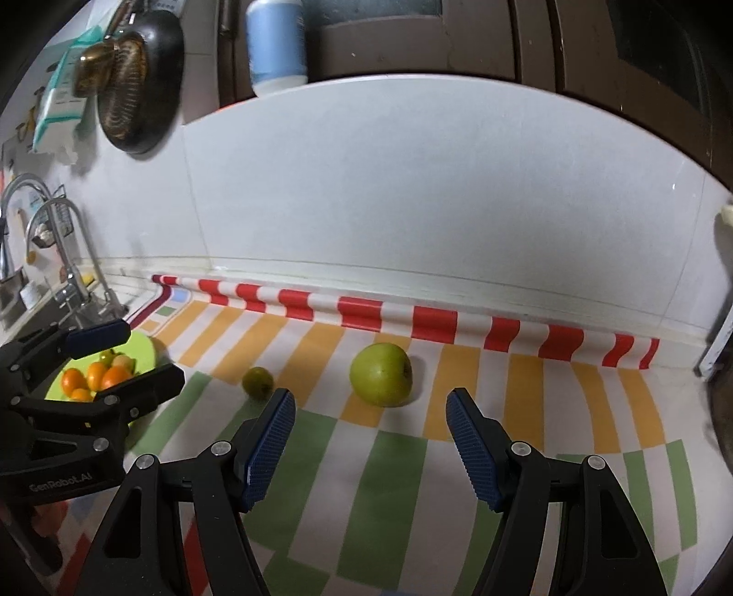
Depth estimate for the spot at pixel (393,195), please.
231 mm
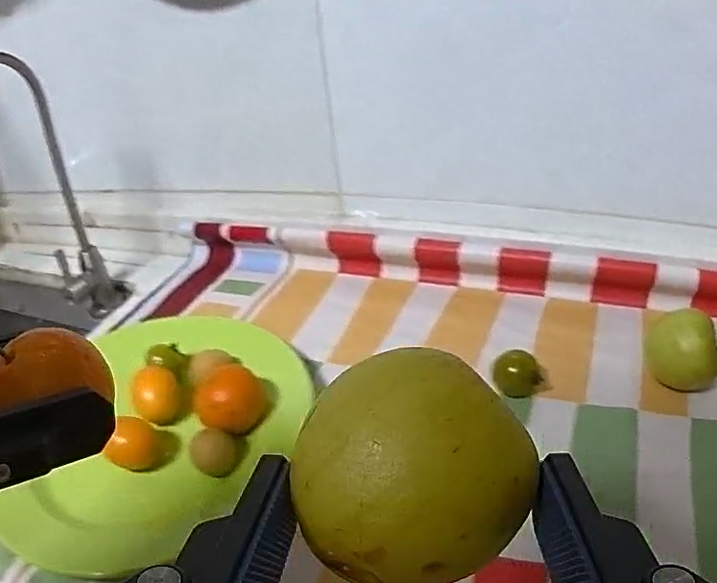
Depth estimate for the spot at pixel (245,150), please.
493 mm
